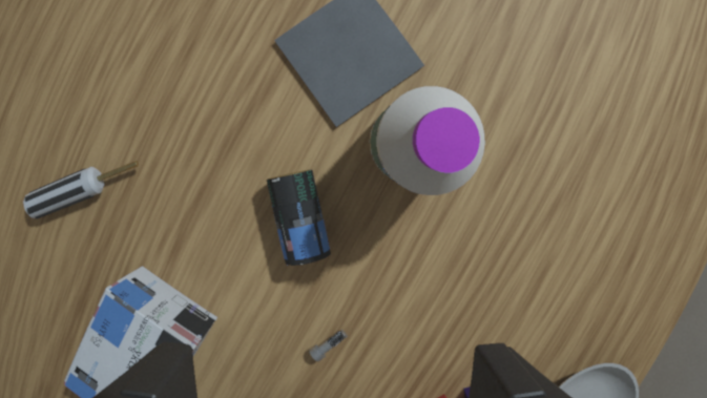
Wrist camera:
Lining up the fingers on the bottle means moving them 43 millimeters to the right and 63 millimeters up.
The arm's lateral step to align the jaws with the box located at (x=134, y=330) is 135 millimeters to the left.
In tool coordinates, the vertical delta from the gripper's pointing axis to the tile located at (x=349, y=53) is 126 millimeters up.
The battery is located 196 millimeters from the end effector's fingertips.
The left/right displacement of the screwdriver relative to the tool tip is 206 millimeters to the left.
